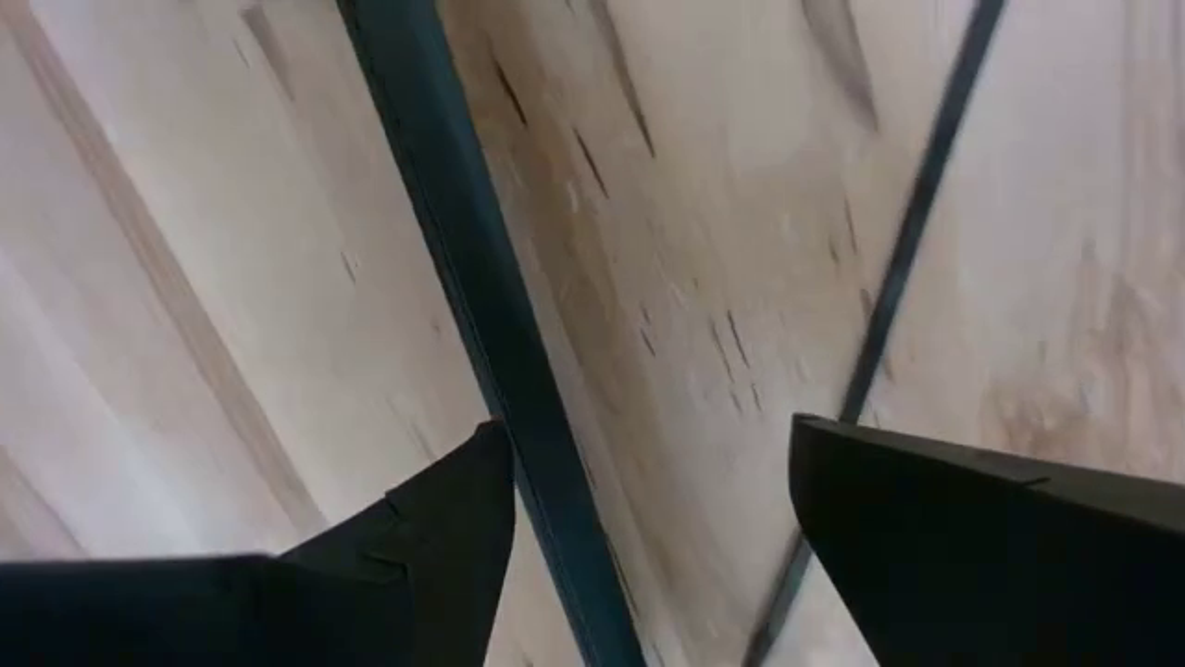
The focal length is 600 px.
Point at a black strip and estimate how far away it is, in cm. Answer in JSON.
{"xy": [397, 34], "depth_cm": 12.3}
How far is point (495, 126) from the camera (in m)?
0.129
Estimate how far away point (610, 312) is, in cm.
14.3
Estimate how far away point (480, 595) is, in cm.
8.2
